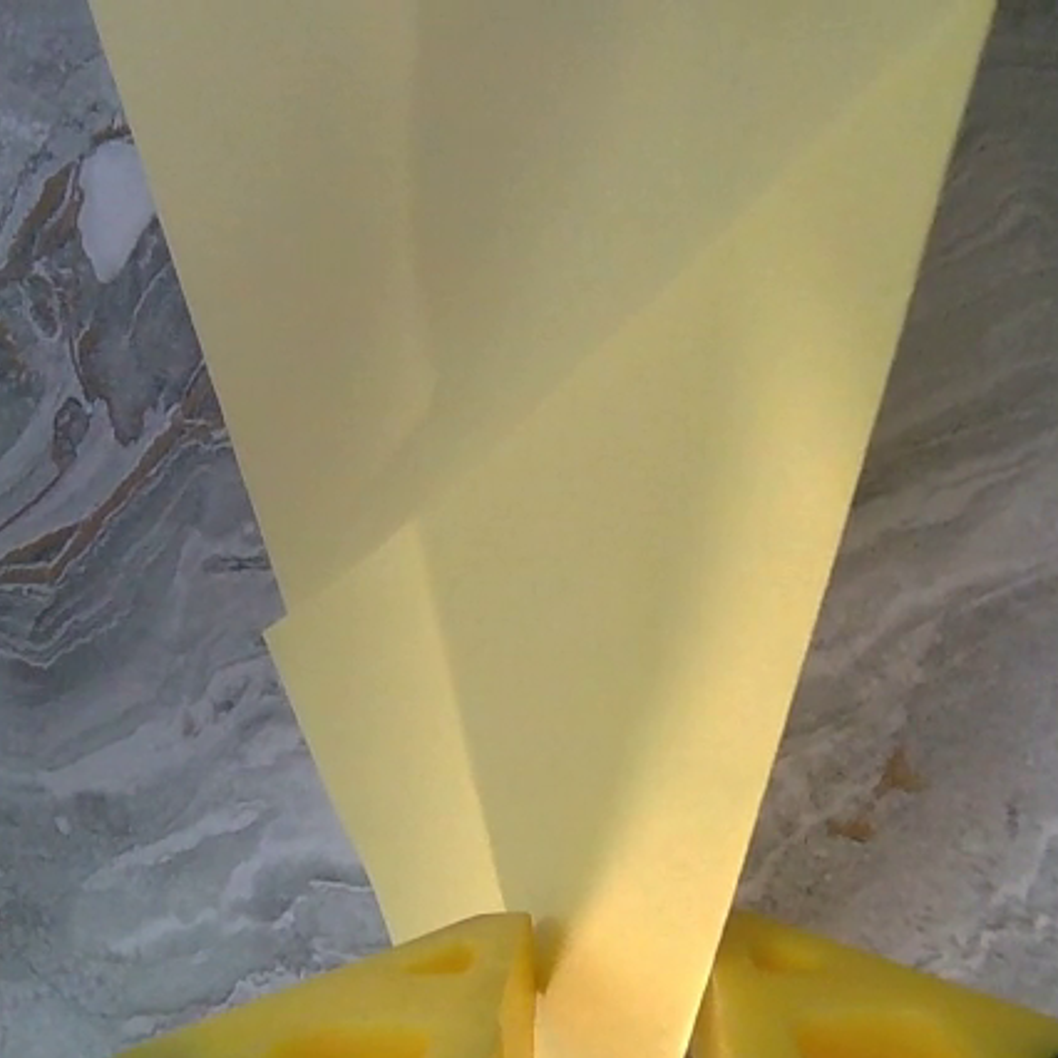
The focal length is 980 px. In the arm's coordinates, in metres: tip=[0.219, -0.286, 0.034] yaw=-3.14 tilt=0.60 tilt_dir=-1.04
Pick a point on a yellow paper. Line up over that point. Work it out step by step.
Yellow paper: pixel (547, 274)
Where the gripper would land: (616, 953)
Offset right in the image ≈ -0.011 m
Offset up in the image ≈ 0.074 m
Image right, in the arm's axes = (cos(yaw), sin(yaw)) = (cos(-3.14), sin(-3.14)) = (-1.000, -0.002)
Image up, in the arm's axes = (-sin(yaw), cos(yaw)) = (0.002, -1.000)
Move = offset right · image right + offset up · image up = -0.011 · (-1.000, -0.002) + 0.074 · (0.002, -1.000) = (0.011, -0.074) m
New position = tip + move = (0.219, -0.286) + (0.011, -0.074) = (0.230, -0.360) m
Distance to move = √(0.011² + (-0.074)²) = 0.075 m
Lined up before moving (within 0.02 m)? 0.075 ≥ 0.02, so no
